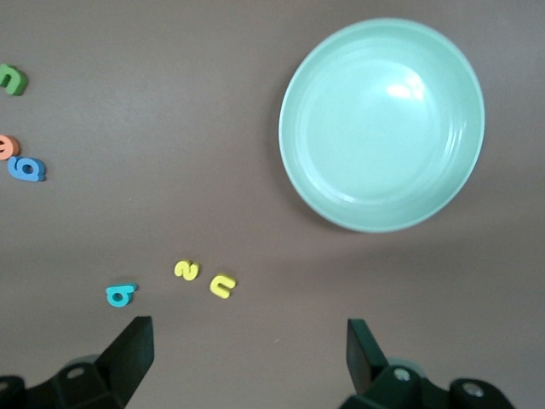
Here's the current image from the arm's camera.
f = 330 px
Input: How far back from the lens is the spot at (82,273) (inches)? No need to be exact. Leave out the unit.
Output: 15
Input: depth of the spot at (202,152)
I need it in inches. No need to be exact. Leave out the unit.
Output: 14
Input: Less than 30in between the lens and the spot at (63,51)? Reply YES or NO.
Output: YES
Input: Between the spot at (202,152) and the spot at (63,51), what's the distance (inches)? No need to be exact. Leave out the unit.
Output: 7
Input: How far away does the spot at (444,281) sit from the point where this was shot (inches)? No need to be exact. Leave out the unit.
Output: 15
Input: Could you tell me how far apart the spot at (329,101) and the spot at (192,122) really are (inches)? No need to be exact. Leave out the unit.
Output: 6
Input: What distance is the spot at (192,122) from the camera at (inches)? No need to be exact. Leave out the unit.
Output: 14
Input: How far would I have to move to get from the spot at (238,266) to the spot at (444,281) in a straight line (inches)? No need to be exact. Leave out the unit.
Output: 9
